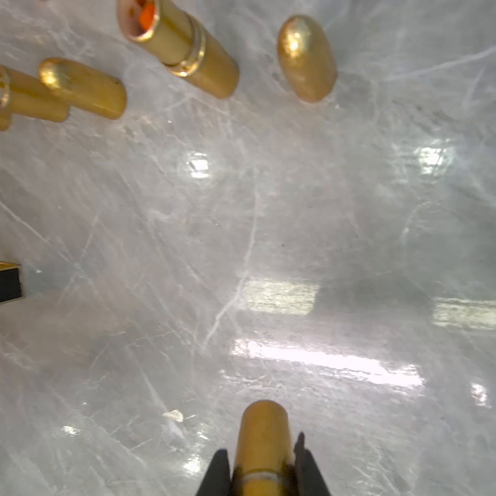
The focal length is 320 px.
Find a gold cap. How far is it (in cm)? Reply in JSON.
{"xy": [304, 49], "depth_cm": 10.7}
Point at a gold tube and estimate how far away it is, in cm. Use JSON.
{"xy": [79, 85], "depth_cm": 14.9}
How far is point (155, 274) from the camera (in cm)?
18.8
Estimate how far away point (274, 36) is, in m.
0.143
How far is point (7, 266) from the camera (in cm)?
21.7
